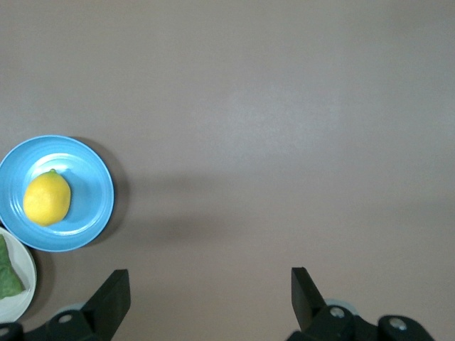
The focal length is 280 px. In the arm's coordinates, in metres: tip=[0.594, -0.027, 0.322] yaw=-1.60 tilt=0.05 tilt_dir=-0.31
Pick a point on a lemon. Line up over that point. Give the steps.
Lemon: at (47, 193)
Going straight down, the gripper lands at: (219, 192)
Offset right in the image ≈ -0.265 m
Offset up in the image ≈ 0.010 m
Image right, in the arm's axes = (cos(yaw), sin(yaw)) = (cos(-1.60), sin(-1.60)) = (-0.029, -1.000)
Image up, in the arm's axes = (-sin(yaw), cos(yaw)) = (1.000, -0.029)
Move = offset right × image right + offset up × image up = -0.265 × (-0.029, -1.000) + 0.010 × (1.000, -0.029) = (0.018, 0.265) m
New position = tip + move = (0.594, -0.027) + (0.018, 0.265) = (0.612, 0.238) m
Distance to move = √(0.018² + 0.265²) = 0.266 m
Lined up to begin with (within 0.02 m)? 0.266 ≥ 0.02, so no
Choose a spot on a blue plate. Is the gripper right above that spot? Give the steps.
Blue plate: at (40, 154)
Going straight down, the gripper lands at: (219, 192)
Offset right in the image ≈ -0.307 m
Offset up in the image ≈ 0.071 m
Image right, in the arm's axes = (cos(yaw), sin(yaw)) = (cos(-1.60), sin(-1.60)) = (-0.029, -1.000)
Image up, in the arm's axes = (-sin(yaw), cos(yaw)) = (1.000, -0.029)
Move = offset right × image right + offset up × image up = -0.307 × (-0.029, -1.000) + 0.071 × (1.000, -0.029) = (0.080, 0.305) m
New position = tip + move = (0.594, -0.027) + (0.080, 0.305) = (0.674, 0.278) m
Distance to move = √(0.080² + 0.305²) = 0.315 m
Lined up (within 0.02 m)? 0.315 ≥ 0.02, so no
